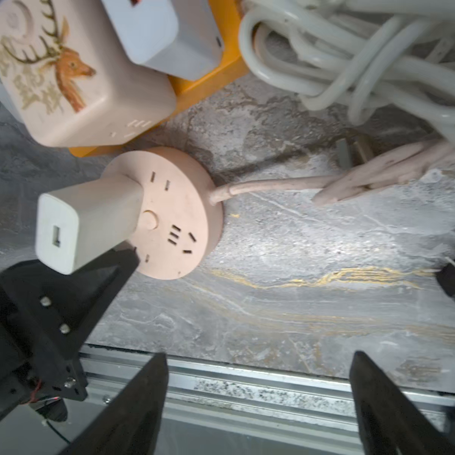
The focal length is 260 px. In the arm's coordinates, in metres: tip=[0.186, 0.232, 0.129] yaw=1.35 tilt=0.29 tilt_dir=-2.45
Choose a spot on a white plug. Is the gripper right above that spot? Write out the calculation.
White plug: pixel (87, 214)
Going straight down, the gripper lands at: (299, 244)
Gap right in the image ≈ -0.117 m
Gap up in the image ≈ 0.038 m
Image right, in the arm's axes = (cos(yaw), sin(yaw)) = (cos(1.35), sin(1.35)) = (0.219, 0.976)
Image up, in the arm's axes = (-sin(yaw), cos(yaw)) = (-0.976, 0.219)
Move = gap right × image right + gap up × image up = -0.117 × (0.219, 0.976) + 0.038 × (-0.976, 0.219) = (-0.063, -0.106) m
Target = tip + move = (0.186, 0.232) + (-0.063, -0.106) = (0.123, 0.126) m
Length of the move = √((-0.063)² + (-0.106)²) = 0.123 m
Lined up (within 0.02 m)? 0.123 ≥ 0.02, so no
